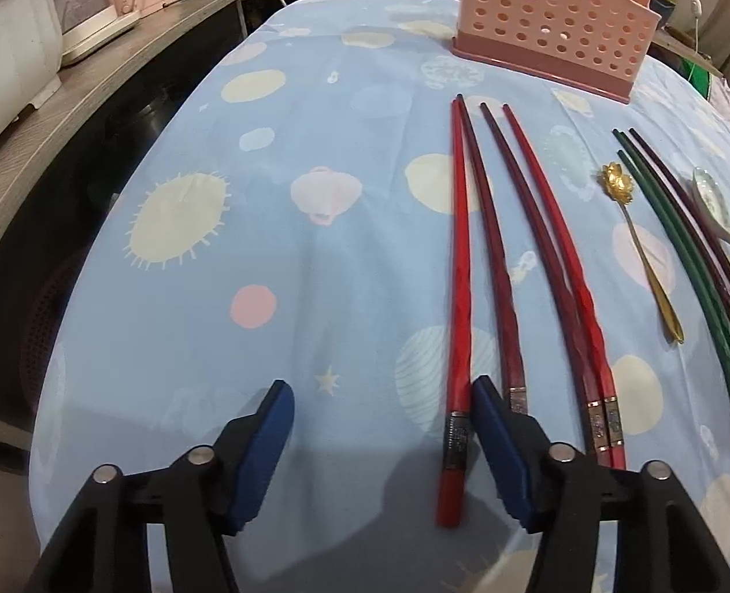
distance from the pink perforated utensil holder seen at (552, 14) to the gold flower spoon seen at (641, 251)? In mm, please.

214

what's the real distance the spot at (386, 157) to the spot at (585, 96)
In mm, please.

210

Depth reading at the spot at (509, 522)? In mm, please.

96

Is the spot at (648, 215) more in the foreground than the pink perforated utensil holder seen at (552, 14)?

yes

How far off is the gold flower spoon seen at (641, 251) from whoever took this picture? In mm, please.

149

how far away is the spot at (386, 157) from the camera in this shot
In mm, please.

182

